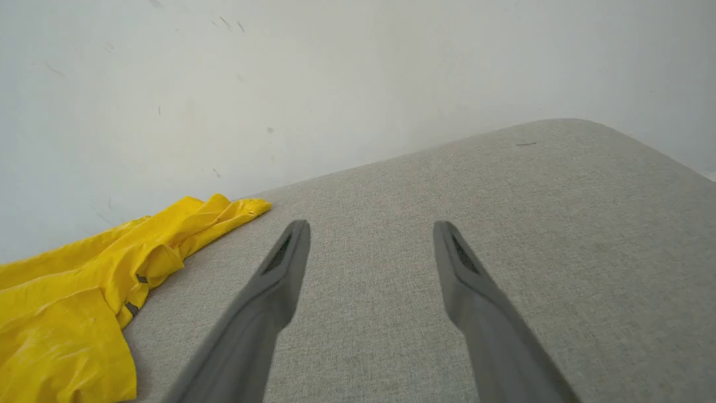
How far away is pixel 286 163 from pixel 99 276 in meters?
0.325

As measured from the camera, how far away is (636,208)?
237 millimetres

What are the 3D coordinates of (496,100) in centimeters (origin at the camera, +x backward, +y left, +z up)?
(-50.7, -22.3, 16.2)

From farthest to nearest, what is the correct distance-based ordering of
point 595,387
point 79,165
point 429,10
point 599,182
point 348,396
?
point 79,165
point 429,10
point 599,182
point 348,396
point 595,387

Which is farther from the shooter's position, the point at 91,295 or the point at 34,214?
the point at 34,214

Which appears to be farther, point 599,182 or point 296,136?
point 296,136

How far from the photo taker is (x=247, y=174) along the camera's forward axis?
587mm

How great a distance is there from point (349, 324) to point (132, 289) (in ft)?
0.663

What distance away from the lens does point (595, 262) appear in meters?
0.206

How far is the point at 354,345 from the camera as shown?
20.5cm

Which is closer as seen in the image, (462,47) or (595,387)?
(595,387)

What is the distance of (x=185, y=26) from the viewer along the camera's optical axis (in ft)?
1.472

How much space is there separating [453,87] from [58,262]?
1.860 feet

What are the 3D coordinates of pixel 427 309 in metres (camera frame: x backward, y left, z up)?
(-0.210, -0.045, -0.069)

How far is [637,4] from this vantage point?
42.3cm

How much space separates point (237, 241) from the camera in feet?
1.112

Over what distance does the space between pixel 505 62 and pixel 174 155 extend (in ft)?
1.848

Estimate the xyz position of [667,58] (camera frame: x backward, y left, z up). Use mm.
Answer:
(-465, -488, 225)

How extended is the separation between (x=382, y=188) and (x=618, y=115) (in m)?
0.465

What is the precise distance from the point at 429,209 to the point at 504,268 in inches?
3.60

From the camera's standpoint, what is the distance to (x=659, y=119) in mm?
522

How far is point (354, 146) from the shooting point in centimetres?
55.4

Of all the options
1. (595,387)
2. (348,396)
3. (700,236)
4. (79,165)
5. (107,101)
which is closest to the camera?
(595,387)
